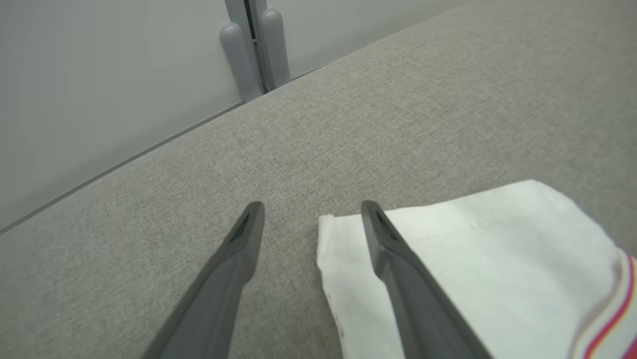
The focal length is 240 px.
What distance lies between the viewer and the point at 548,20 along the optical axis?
0.221 meters

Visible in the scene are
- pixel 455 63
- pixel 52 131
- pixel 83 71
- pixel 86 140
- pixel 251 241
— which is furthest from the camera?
pixel 86 140

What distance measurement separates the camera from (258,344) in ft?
0.352

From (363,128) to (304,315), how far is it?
4.50 inches

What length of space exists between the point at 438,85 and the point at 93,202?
0.796ft

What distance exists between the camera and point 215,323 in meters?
0.061

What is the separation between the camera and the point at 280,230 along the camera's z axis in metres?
0.129

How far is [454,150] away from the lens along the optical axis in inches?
5.90

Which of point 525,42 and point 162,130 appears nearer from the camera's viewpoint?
point 525,42

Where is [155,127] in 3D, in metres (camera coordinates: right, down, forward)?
(-0.301, -0.118, 0.444)

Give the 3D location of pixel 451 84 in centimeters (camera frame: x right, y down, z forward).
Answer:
(9.9, -7.9, 17.7)

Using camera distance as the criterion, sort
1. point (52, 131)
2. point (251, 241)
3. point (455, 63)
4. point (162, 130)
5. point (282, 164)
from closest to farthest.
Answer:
point (251, 241)
point (282, 164)
point (455, 63)
point (52, 131)
point (162, 130)

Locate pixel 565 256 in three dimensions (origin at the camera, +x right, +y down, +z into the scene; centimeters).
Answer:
(11.5, 3.0, 10.7)

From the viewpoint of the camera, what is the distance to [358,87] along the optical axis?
178 millimetres

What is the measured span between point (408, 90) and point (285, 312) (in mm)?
163

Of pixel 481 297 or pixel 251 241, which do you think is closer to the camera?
pixel 251 241

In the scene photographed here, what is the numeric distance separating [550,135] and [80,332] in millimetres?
294

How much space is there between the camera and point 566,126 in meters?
0.160

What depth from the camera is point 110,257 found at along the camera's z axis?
12.7 centimetres

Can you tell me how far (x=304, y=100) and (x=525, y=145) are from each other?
0.489ft

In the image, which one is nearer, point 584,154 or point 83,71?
point 584,154

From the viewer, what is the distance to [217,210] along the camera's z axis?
0.444 ft

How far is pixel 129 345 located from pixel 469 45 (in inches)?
11.97
